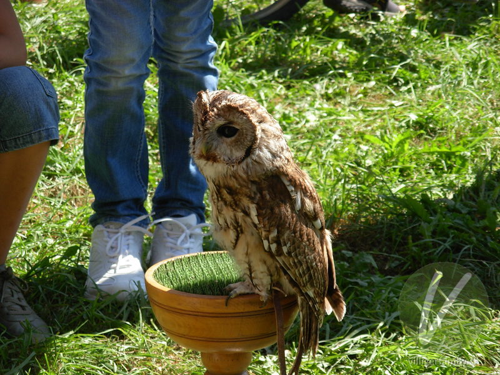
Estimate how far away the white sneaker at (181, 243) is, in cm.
413.3
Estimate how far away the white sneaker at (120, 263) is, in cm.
410.3
